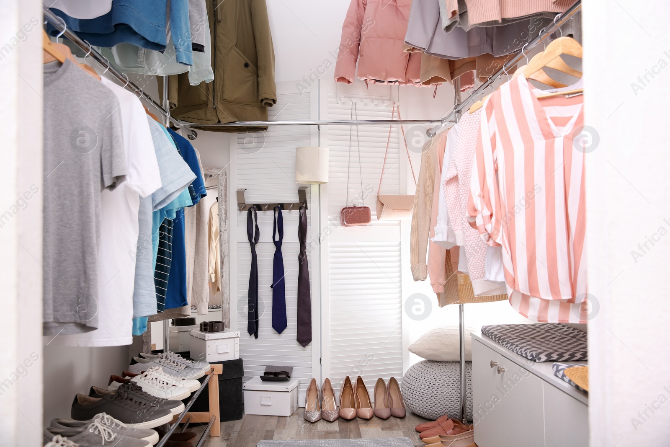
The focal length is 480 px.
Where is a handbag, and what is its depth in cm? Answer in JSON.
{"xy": [354, 211], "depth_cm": 238.3}
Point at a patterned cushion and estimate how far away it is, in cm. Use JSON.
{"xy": [541, 340], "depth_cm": 154.3}
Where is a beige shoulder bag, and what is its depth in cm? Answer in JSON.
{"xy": [395, 200], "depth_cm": 234.5}
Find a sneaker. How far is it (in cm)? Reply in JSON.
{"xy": [120, 410], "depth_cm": 145.7}
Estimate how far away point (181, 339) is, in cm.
233.0
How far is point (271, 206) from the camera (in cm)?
250.3
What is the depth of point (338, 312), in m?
2.470
